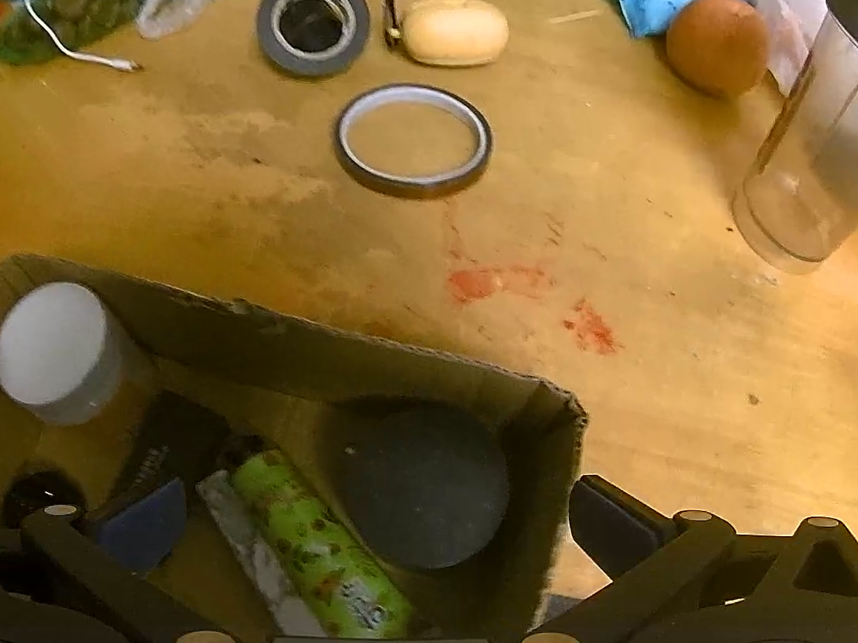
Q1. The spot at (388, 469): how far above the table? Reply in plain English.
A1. It's 47mm up.

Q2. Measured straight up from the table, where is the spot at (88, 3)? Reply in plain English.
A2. It's 36mm up.

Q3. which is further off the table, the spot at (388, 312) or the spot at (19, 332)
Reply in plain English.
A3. It's the spot at (19, 332).

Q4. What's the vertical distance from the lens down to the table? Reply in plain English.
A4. The camera is at 247mm.

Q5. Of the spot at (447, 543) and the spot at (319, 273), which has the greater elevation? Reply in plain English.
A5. The spot at (447, 543) is higher.

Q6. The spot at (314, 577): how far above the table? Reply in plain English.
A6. It's 24mm up.

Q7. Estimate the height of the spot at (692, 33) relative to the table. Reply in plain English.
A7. It's 42mm up.

